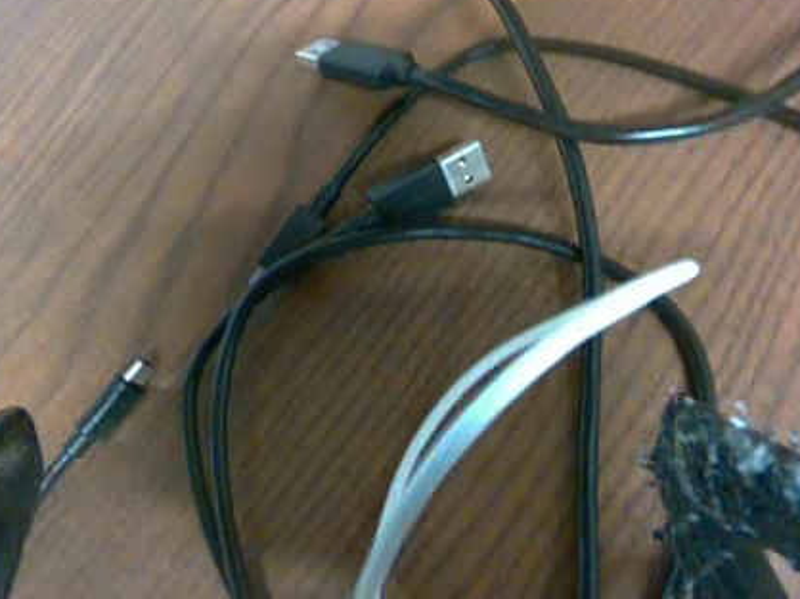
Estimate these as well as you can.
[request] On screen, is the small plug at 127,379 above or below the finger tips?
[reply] Above
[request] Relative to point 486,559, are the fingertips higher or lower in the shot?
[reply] Higher
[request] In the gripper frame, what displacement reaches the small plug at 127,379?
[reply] Left 6.0 cm, down 3.6 cm, forward 7.5 cm
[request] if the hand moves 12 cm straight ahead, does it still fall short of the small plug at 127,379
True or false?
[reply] False
